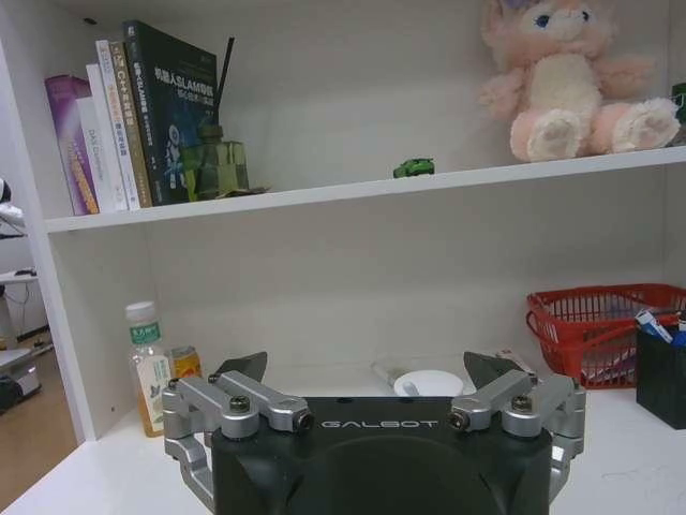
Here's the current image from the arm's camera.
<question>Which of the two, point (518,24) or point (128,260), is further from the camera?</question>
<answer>point (128,260)</answer>
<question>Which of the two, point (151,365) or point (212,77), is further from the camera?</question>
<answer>point (212,77)</answer>
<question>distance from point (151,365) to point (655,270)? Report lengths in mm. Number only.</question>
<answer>868</answer>
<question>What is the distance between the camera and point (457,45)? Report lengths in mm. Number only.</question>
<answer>713</answer>
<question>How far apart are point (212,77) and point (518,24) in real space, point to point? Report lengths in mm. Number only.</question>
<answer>509</answer>
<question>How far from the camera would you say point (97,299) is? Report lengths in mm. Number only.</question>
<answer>682</answer>
